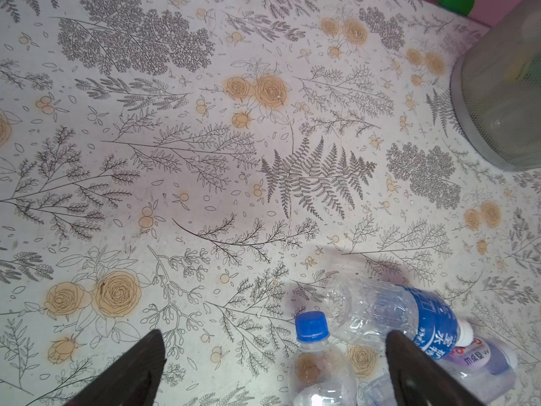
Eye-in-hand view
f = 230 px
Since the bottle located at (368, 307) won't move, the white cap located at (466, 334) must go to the left in the image to meet it.
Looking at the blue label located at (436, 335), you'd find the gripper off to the left in this shot.
